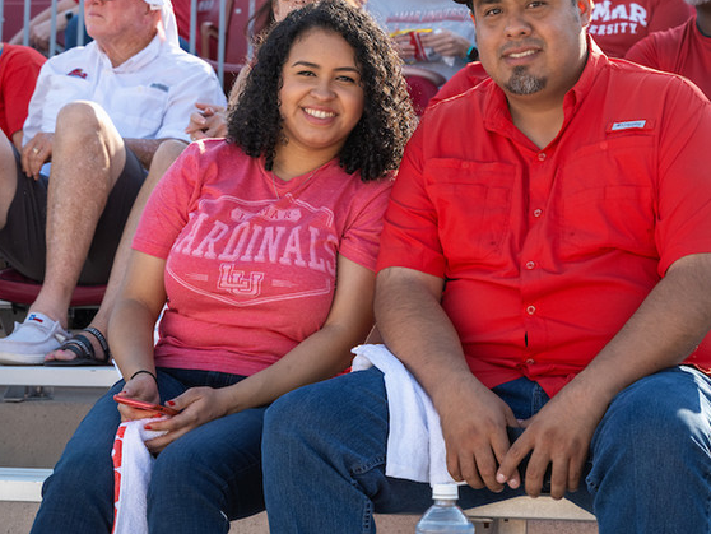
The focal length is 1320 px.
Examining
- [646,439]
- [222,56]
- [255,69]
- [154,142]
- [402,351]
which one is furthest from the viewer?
[222,56]

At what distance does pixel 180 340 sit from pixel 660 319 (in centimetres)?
105

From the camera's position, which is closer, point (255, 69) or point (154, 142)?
point (255, 69)

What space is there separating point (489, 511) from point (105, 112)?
6.16 ft

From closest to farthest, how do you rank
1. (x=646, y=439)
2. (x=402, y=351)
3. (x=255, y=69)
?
(x=646, y=439) < (x=402, y=351) < (x=255, y=69)

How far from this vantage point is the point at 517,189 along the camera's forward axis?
2541mm

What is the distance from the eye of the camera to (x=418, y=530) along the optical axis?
219cm

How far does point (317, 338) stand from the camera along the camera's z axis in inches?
105

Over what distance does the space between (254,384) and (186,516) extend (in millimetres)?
323

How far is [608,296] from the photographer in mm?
2435

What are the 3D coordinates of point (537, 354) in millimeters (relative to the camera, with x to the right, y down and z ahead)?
(344, 166, 2489)

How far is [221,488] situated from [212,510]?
0.16 ft

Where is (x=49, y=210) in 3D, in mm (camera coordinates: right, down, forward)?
(-844, -155, 3673)

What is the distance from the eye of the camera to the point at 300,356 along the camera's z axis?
265 centimetres

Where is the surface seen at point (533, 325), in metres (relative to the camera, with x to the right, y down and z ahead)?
(0.34, 0.11, 2.48)

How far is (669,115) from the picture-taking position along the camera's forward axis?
244 centimetres

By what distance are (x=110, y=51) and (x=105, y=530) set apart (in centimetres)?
222

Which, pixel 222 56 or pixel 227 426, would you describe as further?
pixel 222 56

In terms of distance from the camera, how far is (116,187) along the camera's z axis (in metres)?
3.79

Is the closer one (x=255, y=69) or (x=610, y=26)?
(x=255, y=69)

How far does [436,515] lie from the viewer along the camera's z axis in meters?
2.23

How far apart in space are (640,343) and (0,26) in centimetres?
548

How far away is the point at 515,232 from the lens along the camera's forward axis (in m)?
2.51
